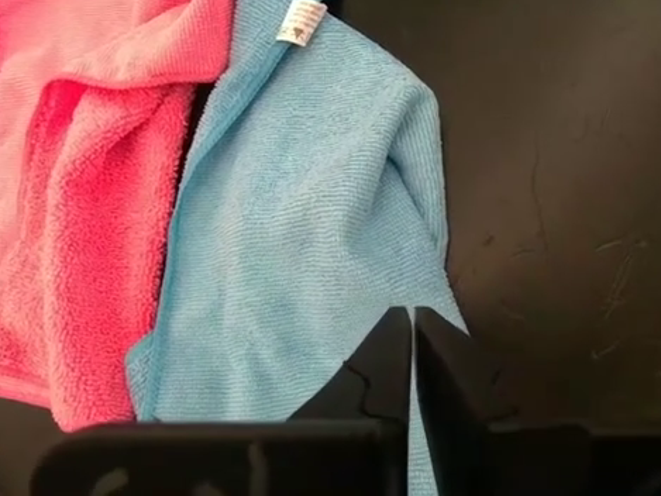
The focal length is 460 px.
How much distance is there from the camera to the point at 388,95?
0.643 feet

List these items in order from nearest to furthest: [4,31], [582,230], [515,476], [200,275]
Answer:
[515,476] → [582,230] → [200,275] → [4,31]

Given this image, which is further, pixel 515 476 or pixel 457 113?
pixel 457 113

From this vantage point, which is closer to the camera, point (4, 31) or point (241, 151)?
point (241, 151)

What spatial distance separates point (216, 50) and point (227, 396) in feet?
0.539

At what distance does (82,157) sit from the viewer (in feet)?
0.752

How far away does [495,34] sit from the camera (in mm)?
209

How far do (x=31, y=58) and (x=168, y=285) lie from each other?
177mm

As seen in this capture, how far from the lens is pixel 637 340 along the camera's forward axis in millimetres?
171

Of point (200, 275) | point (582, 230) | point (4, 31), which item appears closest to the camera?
point (582, 230)

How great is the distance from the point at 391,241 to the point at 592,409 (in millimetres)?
105

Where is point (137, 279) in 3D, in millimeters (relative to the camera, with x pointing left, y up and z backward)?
(92, -15, -226)

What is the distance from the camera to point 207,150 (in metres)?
0.230

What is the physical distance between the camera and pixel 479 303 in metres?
0.192

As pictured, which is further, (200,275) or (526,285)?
(200,275)

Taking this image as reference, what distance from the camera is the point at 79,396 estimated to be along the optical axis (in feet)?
0.711

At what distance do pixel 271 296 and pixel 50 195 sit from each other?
0.391 feet

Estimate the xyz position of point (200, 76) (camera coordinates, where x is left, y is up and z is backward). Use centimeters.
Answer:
(6.4, 8.5, -23.2)

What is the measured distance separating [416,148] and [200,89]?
13.0cm

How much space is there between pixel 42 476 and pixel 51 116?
26.2 centimetres

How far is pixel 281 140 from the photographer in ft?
0.708

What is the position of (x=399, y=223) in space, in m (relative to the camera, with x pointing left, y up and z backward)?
(-0.028, 0.010, -0.181)

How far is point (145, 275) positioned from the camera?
0.745 ft
